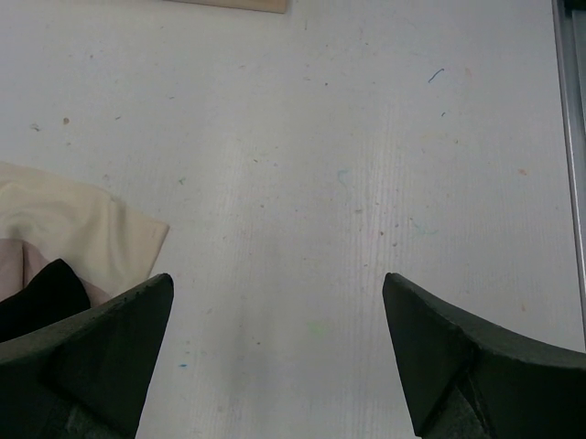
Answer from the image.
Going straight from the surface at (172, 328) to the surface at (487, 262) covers 28.5 centimeters.
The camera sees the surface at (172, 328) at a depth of 29.4 centimeters.
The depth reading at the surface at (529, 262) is 32.9 centimeters.
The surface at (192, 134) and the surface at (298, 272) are 16.1 centimeters apart.
